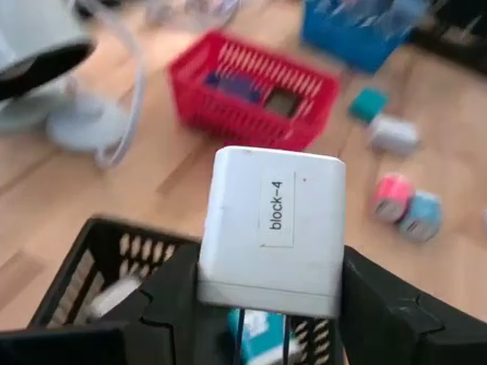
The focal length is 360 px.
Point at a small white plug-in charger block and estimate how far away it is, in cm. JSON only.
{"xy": [271, 251], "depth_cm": 8.8}
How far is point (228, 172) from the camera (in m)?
0.094
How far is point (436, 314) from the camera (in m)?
0.066
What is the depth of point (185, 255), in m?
0.091
